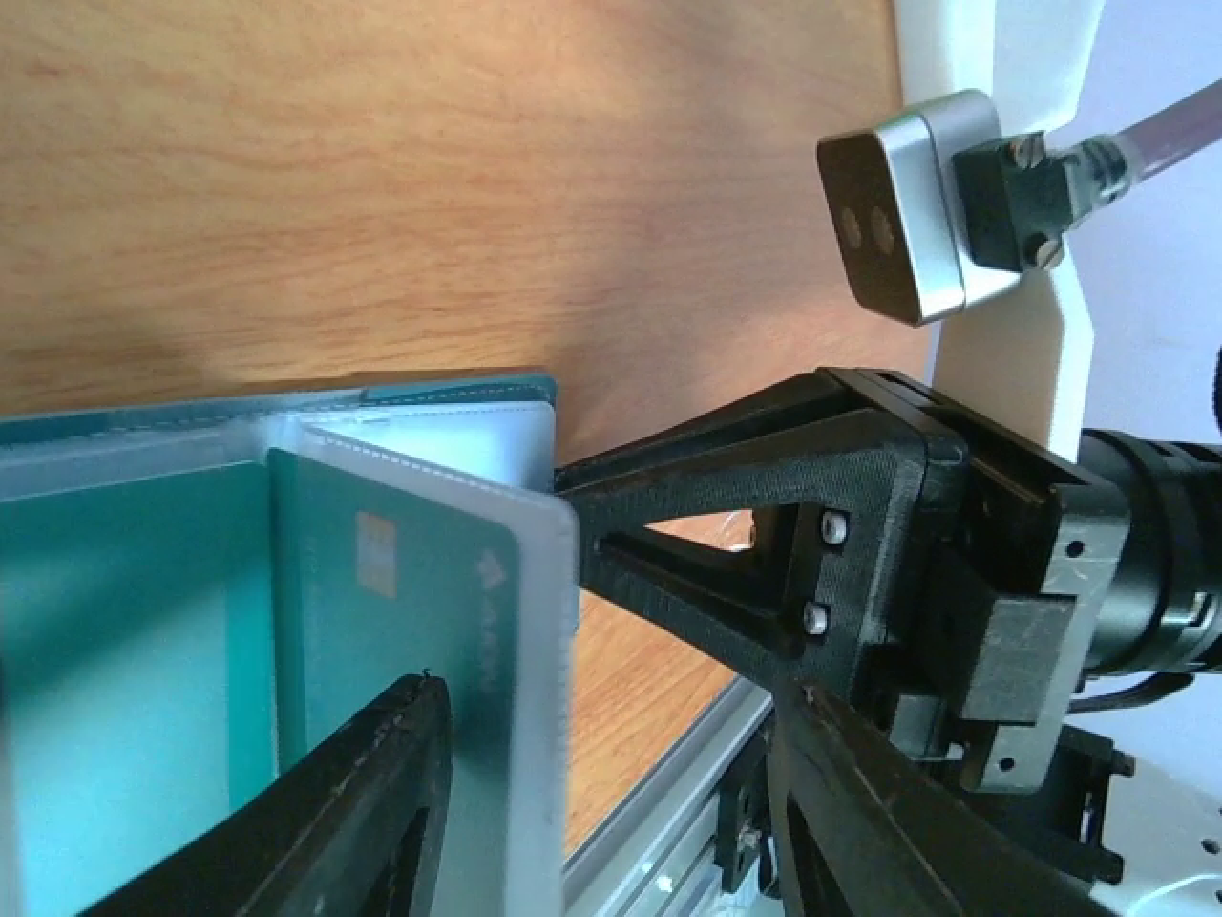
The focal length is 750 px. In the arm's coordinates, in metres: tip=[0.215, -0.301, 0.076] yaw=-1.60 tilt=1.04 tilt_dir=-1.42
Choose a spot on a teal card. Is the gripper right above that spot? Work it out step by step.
Teal card: at (138, 654)
Where the gripper would land: (351, 615)
Error right in the image ≈ -0.025 m
Error up in the image ≈ 0.001 m
Image right, in the arm's axes = (cos(yaw), sin(yaw)) = (cos(-1.60), sin(-1.60)) = (-0.029, -1.000)
Image up, in the arm's axes = (-sin(yaw), cos(yaw)) = (1.000, -0.029)
Move = error right * image right + error up * image up = -0.025 * (-0.029, -1.000) + 0.001 * (1.000, -0.029) = (0.002, 0.025) m
Target = tip + move = (0.215, -0.301) + (0.002, 0.025) = (0.217, -0.276) m
Distance to move = sqrt(0.002^2 + 0.025^2) = 0.025 m
Lined up (within 0.02 m)? 0.025 >= 0.02, so no
